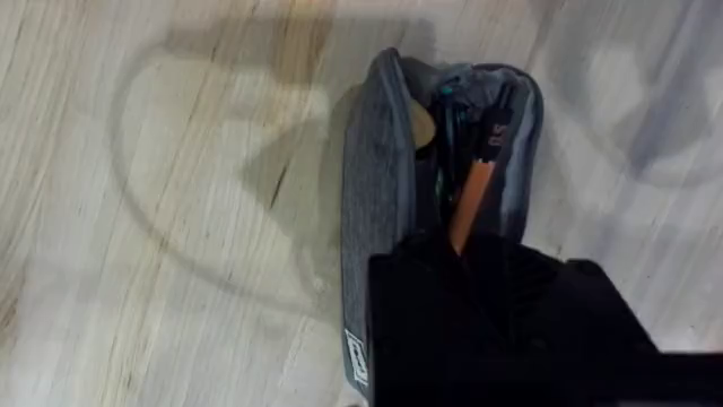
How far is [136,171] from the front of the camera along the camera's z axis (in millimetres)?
265

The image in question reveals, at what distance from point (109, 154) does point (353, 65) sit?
165mm

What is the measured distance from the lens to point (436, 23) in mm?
267

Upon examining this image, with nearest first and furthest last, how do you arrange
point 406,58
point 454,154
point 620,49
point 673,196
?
1. point 454,154
2. point 406,58
3. point 620,49
4. point 673,196

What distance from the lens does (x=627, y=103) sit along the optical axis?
0.292 metres

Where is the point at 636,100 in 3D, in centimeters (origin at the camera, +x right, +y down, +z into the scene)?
(19.8, -7.6, 29.2)

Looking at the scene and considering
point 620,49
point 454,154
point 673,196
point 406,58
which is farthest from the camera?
point 673,196

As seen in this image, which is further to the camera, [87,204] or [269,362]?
[269,362]

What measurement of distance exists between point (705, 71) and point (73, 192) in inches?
17.29

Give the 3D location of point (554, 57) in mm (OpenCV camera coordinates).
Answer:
(133, -102, 280)

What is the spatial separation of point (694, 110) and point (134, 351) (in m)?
0.435

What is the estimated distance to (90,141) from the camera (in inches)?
10.16

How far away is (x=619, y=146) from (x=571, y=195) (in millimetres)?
49

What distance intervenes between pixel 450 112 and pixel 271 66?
116 mm

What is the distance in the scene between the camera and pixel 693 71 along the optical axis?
292mm

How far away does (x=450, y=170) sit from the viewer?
9.40 inches

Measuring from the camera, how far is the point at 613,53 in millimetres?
284

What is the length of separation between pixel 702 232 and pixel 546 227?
129 millimetres

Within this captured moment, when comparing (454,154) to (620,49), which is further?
(620,49)

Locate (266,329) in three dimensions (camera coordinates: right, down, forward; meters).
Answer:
(-0.066, 0.087, 0.295)

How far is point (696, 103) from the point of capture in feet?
0.975

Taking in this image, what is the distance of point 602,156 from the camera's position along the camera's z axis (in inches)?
11.71

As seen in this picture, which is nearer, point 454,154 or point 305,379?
point 454,154
